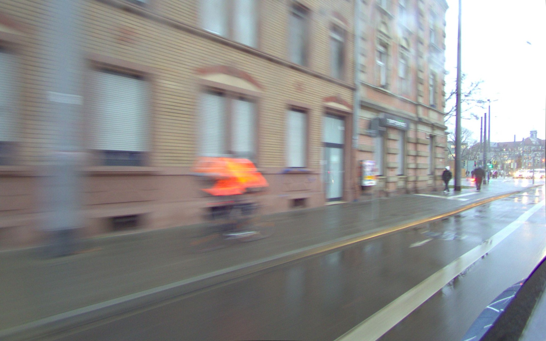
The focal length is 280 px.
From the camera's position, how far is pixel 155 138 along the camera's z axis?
621cm

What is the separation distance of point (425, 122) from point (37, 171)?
56.1 feet

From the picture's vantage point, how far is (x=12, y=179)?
4.72m

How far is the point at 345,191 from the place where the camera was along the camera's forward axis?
1142 centimetres

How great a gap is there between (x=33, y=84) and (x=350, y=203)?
9.68 m

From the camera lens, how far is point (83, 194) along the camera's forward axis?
5.38 meters

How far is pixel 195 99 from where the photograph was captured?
6.87 meters

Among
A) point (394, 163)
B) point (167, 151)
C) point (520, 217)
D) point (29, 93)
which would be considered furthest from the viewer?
point (394, 163)

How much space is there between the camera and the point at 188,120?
676 cm

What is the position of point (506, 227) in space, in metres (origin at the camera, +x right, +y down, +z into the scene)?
(6.39, 1.56, 7.61)

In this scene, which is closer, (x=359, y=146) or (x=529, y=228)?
(x=529, y=228)

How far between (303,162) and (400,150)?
23.2ft

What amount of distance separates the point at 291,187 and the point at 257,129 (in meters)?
2.16

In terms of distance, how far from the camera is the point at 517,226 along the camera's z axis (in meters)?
7.73

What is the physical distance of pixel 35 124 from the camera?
4.88 meters

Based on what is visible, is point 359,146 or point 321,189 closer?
point 321,189

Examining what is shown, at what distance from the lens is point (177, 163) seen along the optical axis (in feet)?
21.6

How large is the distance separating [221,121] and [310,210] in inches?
157

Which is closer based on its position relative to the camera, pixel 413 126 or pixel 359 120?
pixel 359 120

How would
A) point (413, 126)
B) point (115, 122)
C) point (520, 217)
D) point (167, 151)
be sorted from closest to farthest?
point (115, 122), point (167, 151), point (520, 217), point (413, 126)

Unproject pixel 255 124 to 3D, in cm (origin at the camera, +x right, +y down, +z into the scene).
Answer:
(-40, -119, 826)

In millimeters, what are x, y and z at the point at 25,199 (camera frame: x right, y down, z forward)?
(-4172, 523, 4822)

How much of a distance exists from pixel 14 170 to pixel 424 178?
56.1 feet
